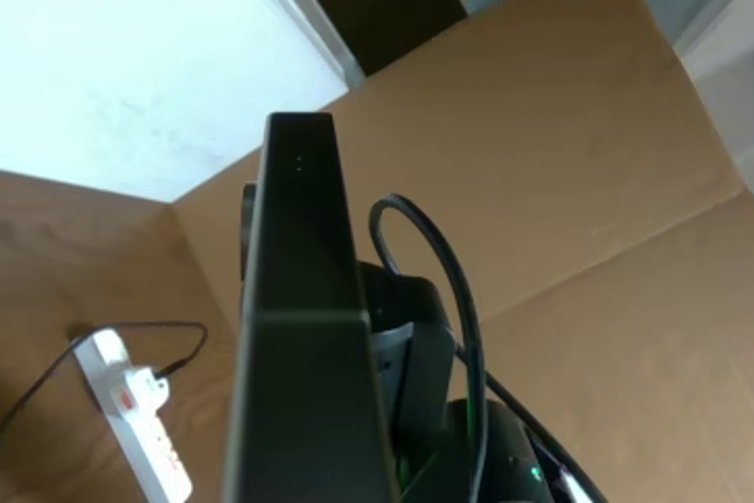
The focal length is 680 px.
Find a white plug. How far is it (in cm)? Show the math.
Pixel: (129, 391)
Opposite edges: (101, 331), (186, 497)
Apparent span = sqrt((186 - 101)**2 + (497 - 331)**2) = 186 px
Physical span ~ 20.4 cm
Depth = focal length * physical span / apparent span = 680 * 20.4 / 186 = 74.6 cm
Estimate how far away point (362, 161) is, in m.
1.02
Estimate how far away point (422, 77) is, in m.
0.99
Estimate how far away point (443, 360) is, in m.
0.25
